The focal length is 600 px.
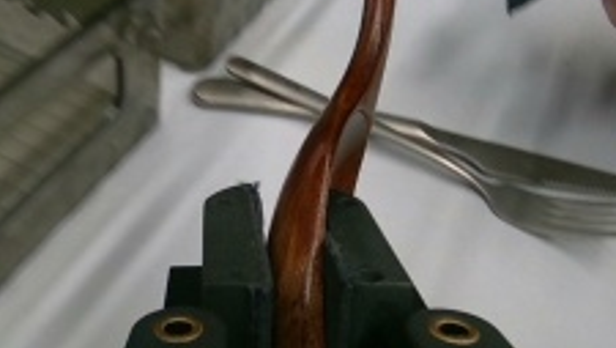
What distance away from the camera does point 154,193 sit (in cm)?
23.6

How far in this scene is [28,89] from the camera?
0.16m

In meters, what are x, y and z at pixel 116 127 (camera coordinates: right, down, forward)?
(-0.074, -0.018, 0.224)

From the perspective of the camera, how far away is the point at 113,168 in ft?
0.79

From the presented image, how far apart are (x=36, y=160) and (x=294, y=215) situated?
0.412 ft

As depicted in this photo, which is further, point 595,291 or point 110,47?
point 595,291

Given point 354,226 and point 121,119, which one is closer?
point 354,226

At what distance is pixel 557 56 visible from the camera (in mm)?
356

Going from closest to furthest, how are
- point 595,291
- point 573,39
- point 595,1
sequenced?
point 595,291, point 573,39, point 595,1

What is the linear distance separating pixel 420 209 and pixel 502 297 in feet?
0.15

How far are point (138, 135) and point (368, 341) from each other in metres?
0.19

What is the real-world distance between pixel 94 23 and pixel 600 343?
213 mm

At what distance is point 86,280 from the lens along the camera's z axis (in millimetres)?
204

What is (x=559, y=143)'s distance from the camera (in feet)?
1.00

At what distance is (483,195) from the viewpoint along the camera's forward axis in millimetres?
271

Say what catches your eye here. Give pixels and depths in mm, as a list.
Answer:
- spoon (332, 143): 97 mm

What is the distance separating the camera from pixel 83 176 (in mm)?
215

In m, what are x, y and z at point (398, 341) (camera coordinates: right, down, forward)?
(0.010, 0.020, 0.072)
